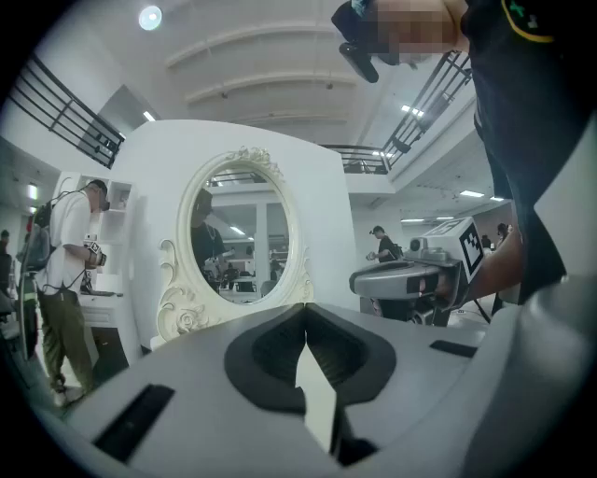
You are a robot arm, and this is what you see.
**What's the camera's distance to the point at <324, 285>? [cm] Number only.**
84.1

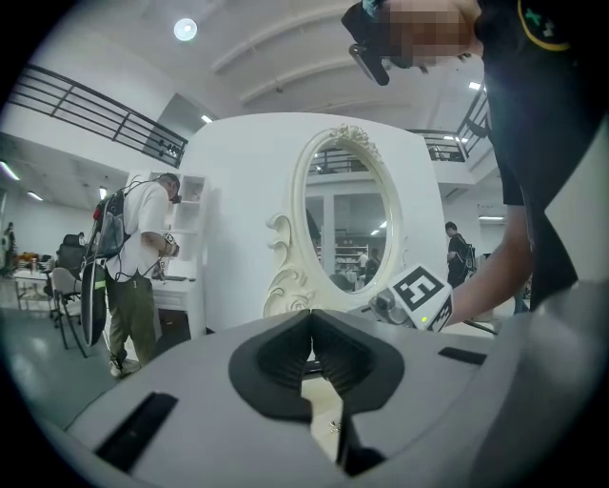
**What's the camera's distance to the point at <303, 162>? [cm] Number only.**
37.3

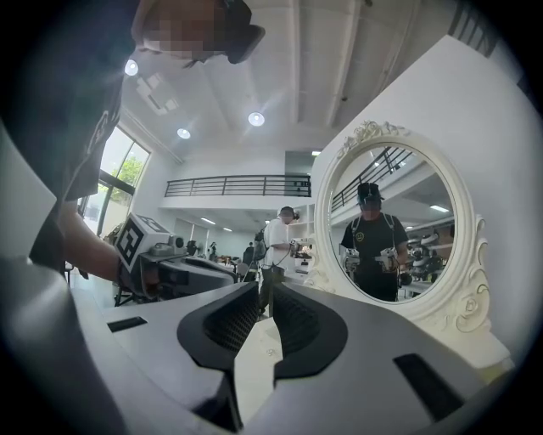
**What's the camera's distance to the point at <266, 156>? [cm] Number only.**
417.2

